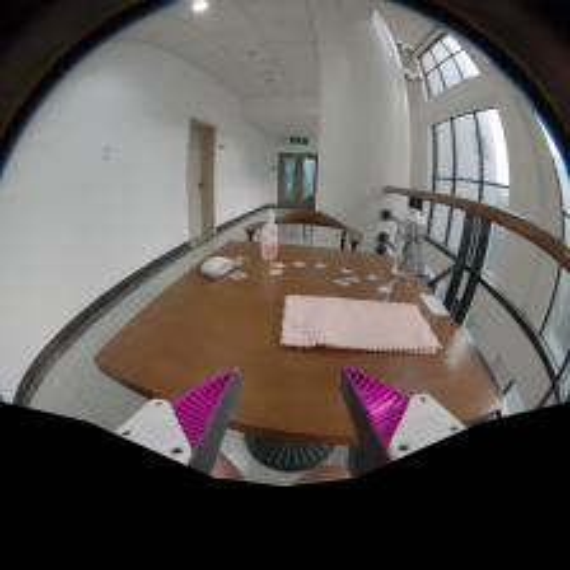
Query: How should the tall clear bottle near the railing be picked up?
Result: Grip it gently around the middle of its body and keep it upright as you lift it.
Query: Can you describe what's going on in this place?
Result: A two-fingered gripper faces a brown wooden table set in a bright, white-walled corridor. On the table are a folded pink cloth, a couple of bottles and a scattering of small flat pieces. There is a wooden chair behind the table, a railing and tall windows on the right, and doors further back.
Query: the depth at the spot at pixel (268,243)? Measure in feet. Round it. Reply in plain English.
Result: As far as I can tell, the spot at pixel (268,243) is 2 ft from the camera.
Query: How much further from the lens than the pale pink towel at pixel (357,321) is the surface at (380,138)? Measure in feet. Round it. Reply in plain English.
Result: The depth offset of the surface at (380,138) relative to the pale pink towel at pixel (357,321) is 3 ft.
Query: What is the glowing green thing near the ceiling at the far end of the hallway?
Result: An exit sign
